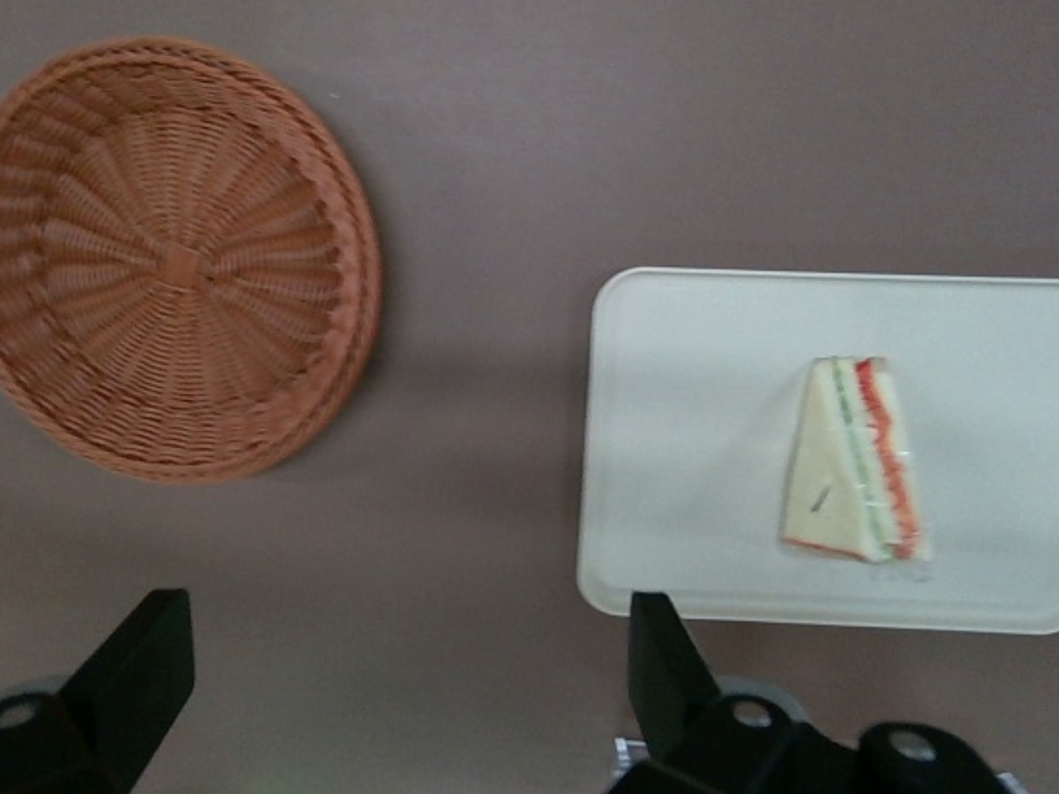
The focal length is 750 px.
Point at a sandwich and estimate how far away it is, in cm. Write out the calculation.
Location: (856, 464)
Opposite edges: (790, 460), (908, 460)
Span in pixels = 908 - 790 = 118 px
True span ≈ 8.0 cm
Depth = focal length * true span / span in pixels = 750 * 8.0 / 118 = 50.8 cm
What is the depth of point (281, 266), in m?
0.52
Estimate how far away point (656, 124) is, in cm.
50.5
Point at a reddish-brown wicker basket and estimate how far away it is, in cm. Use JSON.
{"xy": [158, 256], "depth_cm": 53.0}
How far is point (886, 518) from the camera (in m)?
0.46
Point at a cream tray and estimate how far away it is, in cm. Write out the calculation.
Location: (698, 468)
Opposite edges: (828, 624), (838, 276)
Span in pixels = sqrt((838 - 828)^2 + (624 - 276)^2) = 348 px
True span ≈ 26.8 cm
Depth = focal length * true span / span in pixels = 750 * 26.8 / 348 = 57.8 cm
